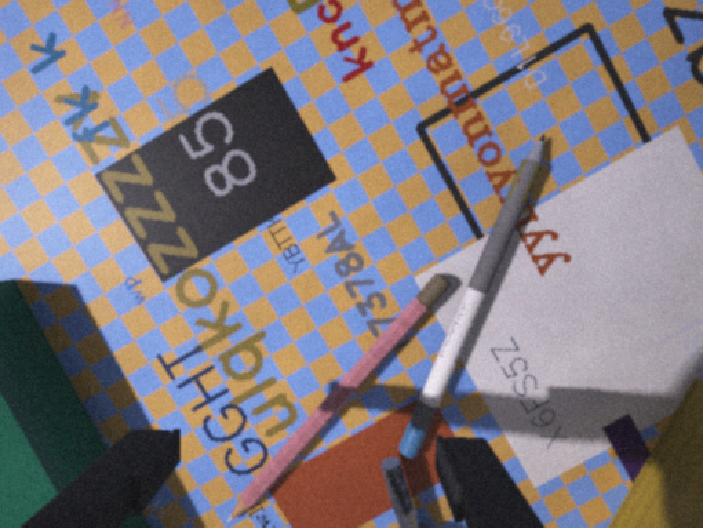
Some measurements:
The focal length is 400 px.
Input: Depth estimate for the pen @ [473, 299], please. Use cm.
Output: 15.4 cm
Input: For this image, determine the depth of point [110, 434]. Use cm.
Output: 16.6 cm
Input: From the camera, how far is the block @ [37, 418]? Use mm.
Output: 144 mm
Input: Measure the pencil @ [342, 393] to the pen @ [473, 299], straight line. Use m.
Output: 0.063 m
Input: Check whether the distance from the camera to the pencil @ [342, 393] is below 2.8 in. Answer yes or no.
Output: no
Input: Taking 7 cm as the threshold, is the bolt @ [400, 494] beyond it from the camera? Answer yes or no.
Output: yes
